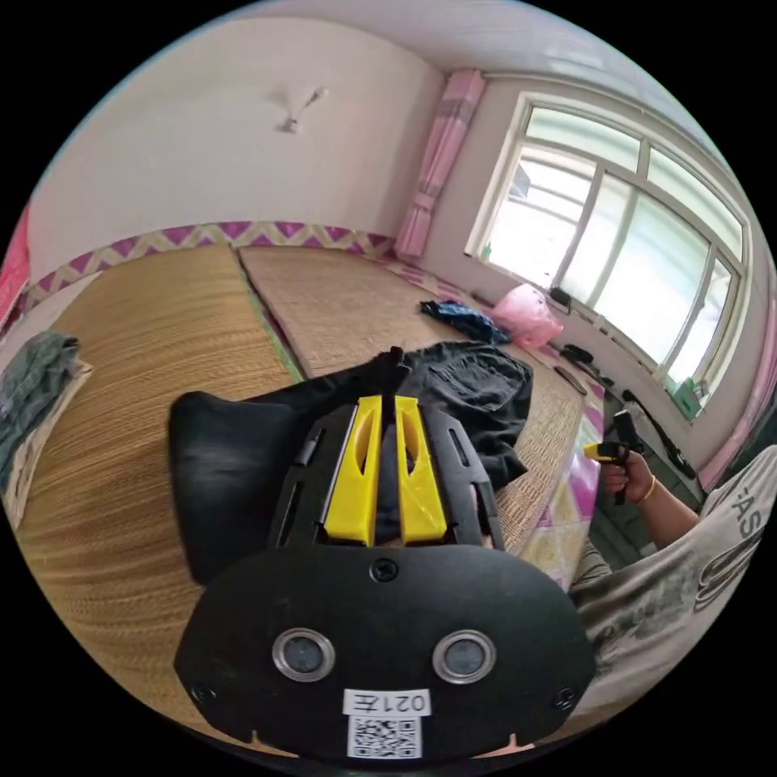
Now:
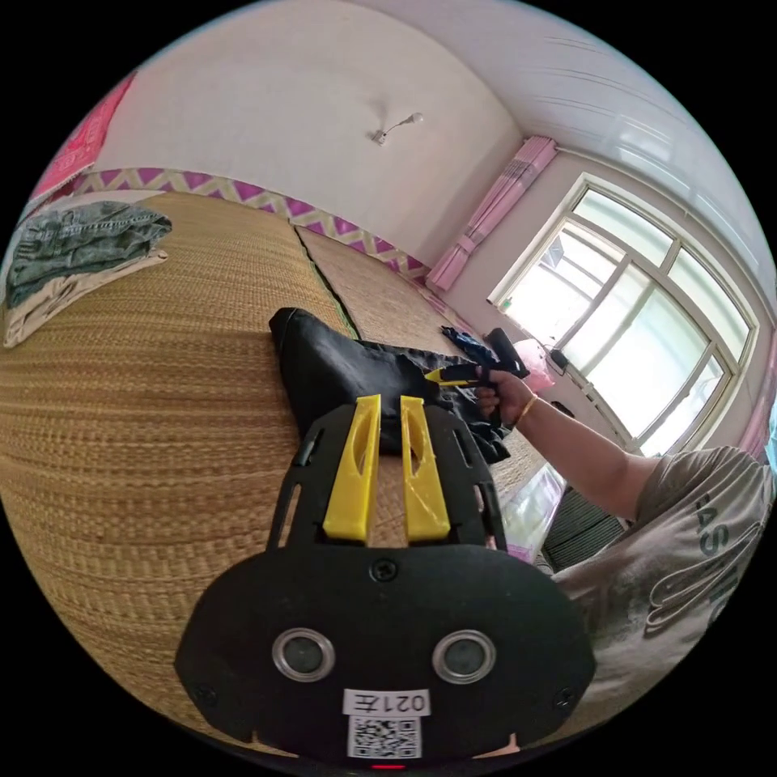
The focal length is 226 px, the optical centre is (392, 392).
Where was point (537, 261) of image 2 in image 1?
[504, 196]
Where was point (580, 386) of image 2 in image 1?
[591, 321]
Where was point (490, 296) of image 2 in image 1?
[467, 248]
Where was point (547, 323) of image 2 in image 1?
[536, 261]
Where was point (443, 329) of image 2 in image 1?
[423, 306]
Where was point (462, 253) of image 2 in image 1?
[423, 212]
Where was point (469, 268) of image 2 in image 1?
[435, 225]
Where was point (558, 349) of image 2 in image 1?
[557, 285]
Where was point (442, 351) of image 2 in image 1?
[421, 341]
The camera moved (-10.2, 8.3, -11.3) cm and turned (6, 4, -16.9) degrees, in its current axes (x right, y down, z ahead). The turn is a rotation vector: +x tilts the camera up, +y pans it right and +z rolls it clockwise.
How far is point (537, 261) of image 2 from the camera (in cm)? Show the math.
Same point in image 1: (504, 196)
Lens distortion: too large to triangulate
Estimated depth ≈ 159.9 cm
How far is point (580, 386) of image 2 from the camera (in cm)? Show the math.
Same point in image 1: (591, 321)
Lens distortion: too large to triangulate
Estimated depth ≈ 133.5 cm
